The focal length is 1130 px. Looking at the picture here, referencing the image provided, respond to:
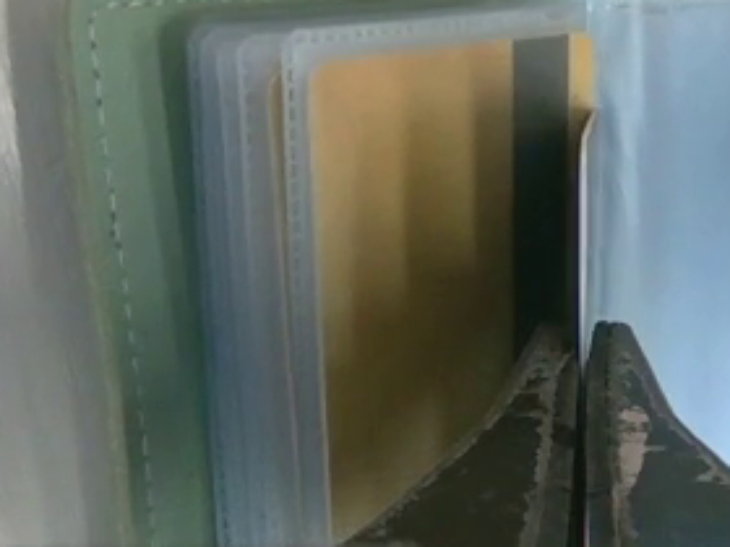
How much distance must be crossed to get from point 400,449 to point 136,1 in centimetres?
6.2

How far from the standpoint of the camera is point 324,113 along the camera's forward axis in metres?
0.127

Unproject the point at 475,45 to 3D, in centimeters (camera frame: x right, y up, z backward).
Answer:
(1.4, 2.8, -13.9)

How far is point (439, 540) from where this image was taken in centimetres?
8.1

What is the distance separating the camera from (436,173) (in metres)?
0.136

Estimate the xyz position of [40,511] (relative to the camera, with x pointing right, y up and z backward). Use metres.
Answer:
(-0.035, -0.026, -0.135)

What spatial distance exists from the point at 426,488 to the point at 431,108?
0.056m

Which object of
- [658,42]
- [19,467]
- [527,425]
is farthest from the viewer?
[658,42]

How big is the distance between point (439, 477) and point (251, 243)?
47mm

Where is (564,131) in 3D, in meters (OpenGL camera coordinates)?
(0.028, 0.020, -0.153)

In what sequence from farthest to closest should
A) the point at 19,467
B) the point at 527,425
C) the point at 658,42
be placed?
the point at 658,42, the point at 19,467, the point at 527,425

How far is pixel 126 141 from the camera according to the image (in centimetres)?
13.1

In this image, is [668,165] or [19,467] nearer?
[19,467]

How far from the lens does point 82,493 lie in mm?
138

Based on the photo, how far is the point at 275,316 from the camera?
0.134m

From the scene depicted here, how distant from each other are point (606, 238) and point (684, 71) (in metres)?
0.031

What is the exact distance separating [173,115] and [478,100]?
0.118 feet

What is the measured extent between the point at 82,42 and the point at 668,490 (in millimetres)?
78

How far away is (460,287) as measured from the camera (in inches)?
5.66

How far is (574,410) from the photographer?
0.111m

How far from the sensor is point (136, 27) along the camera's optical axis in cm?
12.9

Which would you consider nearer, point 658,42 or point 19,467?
point 19,467
